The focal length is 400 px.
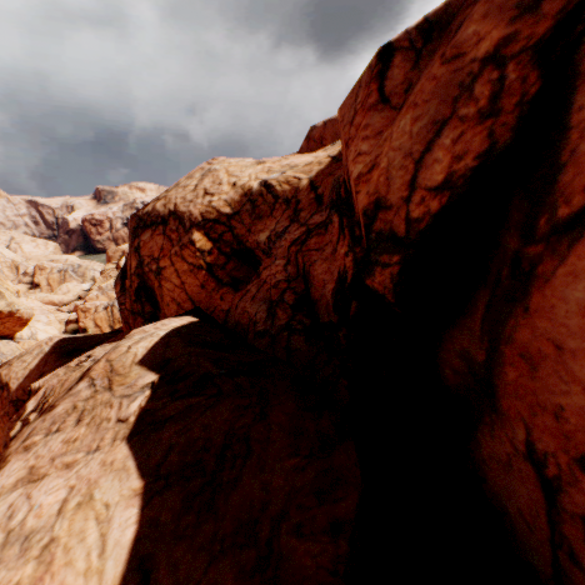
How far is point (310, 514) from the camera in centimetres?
635

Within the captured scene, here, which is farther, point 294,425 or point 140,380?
point 140,380

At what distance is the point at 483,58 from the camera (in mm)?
6816

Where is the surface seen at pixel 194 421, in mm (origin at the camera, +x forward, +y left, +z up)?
(8294, 2152, -2821)

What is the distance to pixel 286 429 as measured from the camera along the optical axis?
789cm

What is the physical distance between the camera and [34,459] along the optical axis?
8536 millimetres

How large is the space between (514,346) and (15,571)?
9.21m

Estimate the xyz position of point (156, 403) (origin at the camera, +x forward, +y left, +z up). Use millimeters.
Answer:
(8994, 3226, -2625)

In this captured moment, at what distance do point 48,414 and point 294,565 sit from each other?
821 centimetres

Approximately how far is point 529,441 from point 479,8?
22.6 feet

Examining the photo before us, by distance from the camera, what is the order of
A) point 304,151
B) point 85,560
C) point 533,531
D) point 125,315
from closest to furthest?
point 85,560, point 533,531, point 125,315, point 304,151

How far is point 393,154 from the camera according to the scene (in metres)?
8.54

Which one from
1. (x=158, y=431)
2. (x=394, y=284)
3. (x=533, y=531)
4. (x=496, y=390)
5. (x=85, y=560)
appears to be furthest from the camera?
(x=394, y=284)

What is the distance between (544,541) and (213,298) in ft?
40.1

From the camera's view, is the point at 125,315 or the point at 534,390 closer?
the point at 534,390

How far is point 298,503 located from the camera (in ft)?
21.3

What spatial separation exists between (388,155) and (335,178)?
3876 millimetres

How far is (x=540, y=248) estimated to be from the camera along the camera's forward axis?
264 inches

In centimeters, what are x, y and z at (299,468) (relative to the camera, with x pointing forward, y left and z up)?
(698, -10, -319)

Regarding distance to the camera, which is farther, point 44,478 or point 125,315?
point 125,315

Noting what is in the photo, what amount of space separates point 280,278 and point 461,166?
697cm

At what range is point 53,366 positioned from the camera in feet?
71.6

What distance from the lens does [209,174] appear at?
17.7 metres
